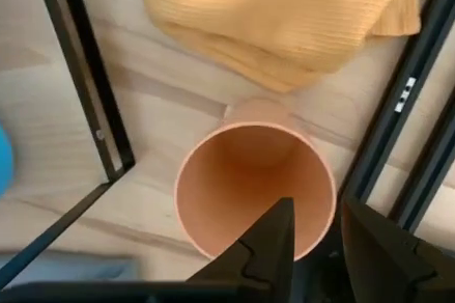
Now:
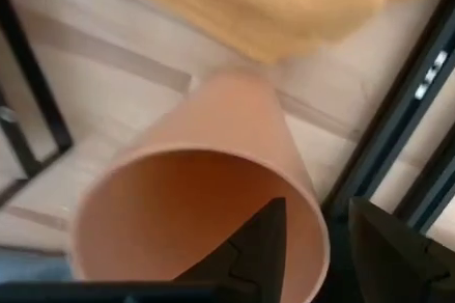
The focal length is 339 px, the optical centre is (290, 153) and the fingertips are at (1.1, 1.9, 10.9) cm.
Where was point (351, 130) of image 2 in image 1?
[350, 141]
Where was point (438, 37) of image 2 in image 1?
[407, 67]
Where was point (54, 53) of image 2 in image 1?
[127, 93]
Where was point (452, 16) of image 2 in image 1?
[415, 51]
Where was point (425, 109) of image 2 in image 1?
[403, 121]
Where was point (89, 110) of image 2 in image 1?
[149, 135]
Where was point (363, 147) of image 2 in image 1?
[359, 155]
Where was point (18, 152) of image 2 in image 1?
[103, 163]
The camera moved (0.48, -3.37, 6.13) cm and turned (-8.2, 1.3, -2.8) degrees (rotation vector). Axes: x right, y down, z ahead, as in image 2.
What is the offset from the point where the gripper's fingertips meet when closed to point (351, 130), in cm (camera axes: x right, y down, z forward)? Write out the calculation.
In image 1: (350, 141)
Lens distortion: small
With the camera's turn undone = (350, 141) rotated by (8.2, -1.3, 2.8) degrees = (345, 95)
Parallax in y = 95 - 130 = -35 px
Pixels from centre = 95 - 153 = -58 px
Depth = (focal length * move down - pixels from centre * move ahead) / parallax = (339 * (-3.37) - (-58) * 6.13) / (-35) = (-1142.43 - (-355.54)) / (-35) = -786.89 / (-35) = 22.5 cm
Right of the camera = (x - centre x) * depth / focal length = (351 - 290) * 22.5 / 339 = 4.0 cm
Down from the camera = (y - centre y) * depth / focal length = (130 - 153) * 22.5 / 339 = -1.5 cm
From the fingertips = (right, down, depth) - fingertips = (4.0, -1.5, 22.5) - (1.1, 1.9, 10.9) = (2.9, -3.4, 11.6) cm
Between the fingers? no
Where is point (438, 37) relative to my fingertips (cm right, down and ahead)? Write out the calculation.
In image 1: (407, 67)
Lens distortion: small
With the camera's turn undone = (407, 67) rotated by (8.2, -1.3, 2.8) degrees = (409, 20)
Parallax in x = 409 - 438 = -29 px
Pixels from centre = 409 - 290 = 119 px
Depth = (focal length * move right - pixels from centre * move ahead) / parallax = (339 * 0.48 - 119 * 6.13) / (-29) = (162.72 - 729.47) / (-29) = -566.75 / (-29) = 19.5 cm
Right of the camera = (x - centre x) * depth / focal length = (438 - 290) * 19.5 / 339 = 8.5 cm
Down from the camera = (y - centre y) * depth / focal length = (37 - 153) * 19.5 / 339 = -6.7 cm
From the fingertips = (right, down, depth) - fingertips = (8.5, -6.7, 19.5) - (1.1, 1.9, 10.9) = (7.4, -8.6, 8.6) cm
Between the fingers? no
